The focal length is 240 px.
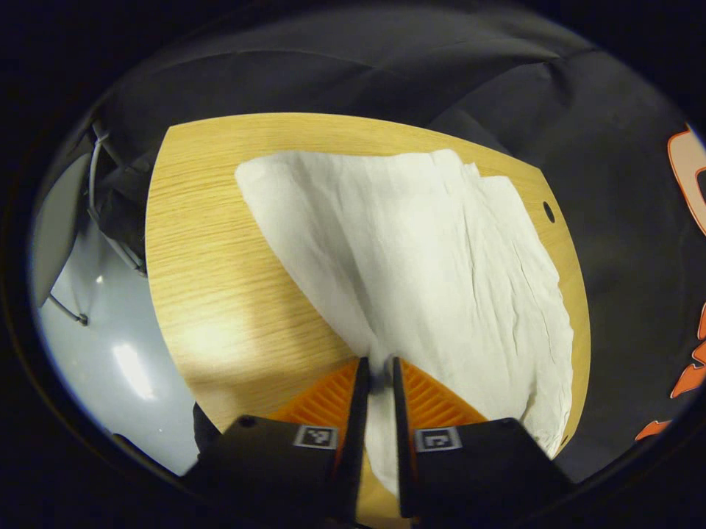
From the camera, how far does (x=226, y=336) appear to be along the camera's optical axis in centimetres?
11.9

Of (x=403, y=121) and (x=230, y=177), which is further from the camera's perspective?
(x=403, y=121)

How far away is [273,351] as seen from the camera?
127 mm

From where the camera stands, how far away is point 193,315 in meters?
0.115

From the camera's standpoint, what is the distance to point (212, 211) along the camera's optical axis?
13.3cm

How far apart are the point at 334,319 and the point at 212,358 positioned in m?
0.083

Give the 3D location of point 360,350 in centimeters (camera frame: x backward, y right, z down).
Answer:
(-13.7, 0.4, 6.1)

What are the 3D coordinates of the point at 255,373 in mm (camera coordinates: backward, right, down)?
(-119, -61, 73)

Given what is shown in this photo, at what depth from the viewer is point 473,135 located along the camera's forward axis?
481 mm

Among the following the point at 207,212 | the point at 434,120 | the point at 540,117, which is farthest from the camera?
the point at 434,120

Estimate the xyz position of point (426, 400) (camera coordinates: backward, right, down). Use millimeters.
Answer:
(-89, 32, 72)

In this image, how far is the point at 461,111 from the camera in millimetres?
436

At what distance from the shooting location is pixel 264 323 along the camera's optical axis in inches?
5.09

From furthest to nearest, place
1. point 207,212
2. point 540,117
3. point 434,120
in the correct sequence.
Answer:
point 434,120
point 540,117
point 207,212

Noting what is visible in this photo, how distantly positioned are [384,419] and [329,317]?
0.088 meters

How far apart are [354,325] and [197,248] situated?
11.4 centimetres

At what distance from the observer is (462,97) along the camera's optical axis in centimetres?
39.5

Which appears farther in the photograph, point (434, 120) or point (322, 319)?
point (434, 120)

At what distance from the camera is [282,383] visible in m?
0.122

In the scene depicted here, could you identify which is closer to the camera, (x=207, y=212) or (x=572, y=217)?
(x=207, y=212)

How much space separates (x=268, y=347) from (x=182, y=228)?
0.103 meters

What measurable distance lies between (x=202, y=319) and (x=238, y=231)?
6.5 cm

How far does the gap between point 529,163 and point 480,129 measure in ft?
0.537
